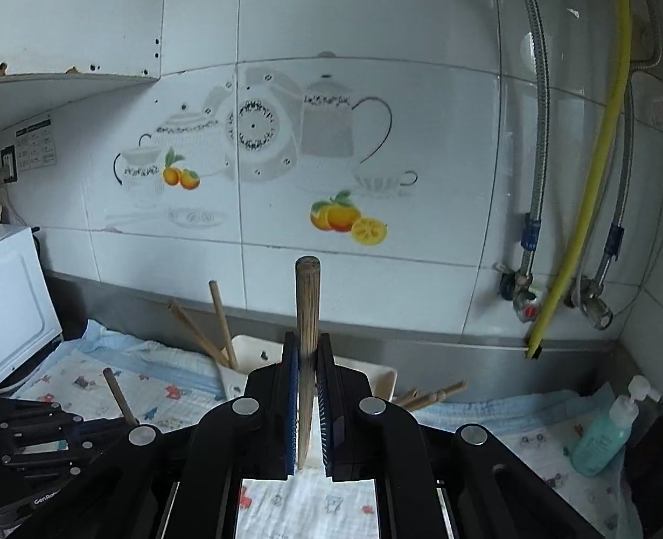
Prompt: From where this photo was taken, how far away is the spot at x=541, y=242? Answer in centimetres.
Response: I'd say 38.7 centimetres.

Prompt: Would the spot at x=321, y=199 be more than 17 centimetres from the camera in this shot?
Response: Yes

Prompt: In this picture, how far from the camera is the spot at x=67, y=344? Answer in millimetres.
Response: I'd estimate 502 millimetres.

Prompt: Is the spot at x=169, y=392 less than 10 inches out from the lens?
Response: No

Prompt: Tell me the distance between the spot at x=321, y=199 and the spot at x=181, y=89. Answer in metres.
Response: ~0.252 metres

